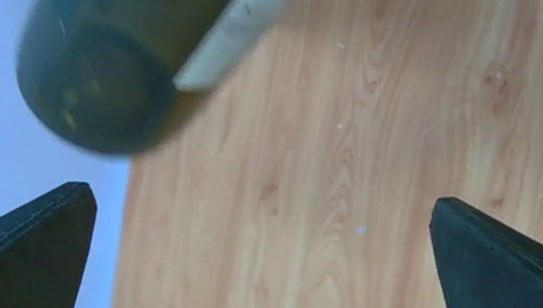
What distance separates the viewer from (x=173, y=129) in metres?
0.213

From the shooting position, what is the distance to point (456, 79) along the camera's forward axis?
39.5 cm

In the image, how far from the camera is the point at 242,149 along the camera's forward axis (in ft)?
1.818

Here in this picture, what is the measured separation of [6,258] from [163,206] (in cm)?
55.3

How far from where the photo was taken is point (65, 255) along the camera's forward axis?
131 mm

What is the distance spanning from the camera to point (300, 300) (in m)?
0.499

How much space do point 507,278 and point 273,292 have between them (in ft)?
1.415

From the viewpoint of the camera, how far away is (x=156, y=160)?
25.93 inches

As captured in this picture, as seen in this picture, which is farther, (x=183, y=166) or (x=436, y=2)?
(x=183, y=166)

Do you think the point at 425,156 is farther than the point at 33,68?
Yes

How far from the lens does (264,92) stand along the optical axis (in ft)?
1.750

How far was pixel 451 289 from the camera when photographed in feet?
0.447

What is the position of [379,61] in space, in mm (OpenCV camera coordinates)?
(81, -70, 441)

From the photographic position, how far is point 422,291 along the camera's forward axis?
1.359 ft

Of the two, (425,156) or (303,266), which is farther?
(303,266)

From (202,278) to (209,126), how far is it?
0.153m

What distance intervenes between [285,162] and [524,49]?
0.220 m

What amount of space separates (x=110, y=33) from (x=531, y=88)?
27.8 centimetres

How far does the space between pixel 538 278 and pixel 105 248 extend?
0.690 metres

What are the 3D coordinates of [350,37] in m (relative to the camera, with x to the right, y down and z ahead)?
(0.063, -0.092, 0.461)

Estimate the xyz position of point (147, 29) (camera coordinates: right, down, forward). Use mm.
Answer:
(-37, -37, 171)

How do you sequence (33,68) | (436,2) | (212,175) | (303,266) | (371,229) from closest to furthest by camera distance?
(33,68), (436,2), (371,229), (303,266), (212,175)

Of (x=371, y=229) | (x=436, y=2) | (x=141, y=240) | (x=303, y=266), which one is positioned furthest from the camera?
(x=141, y=240)
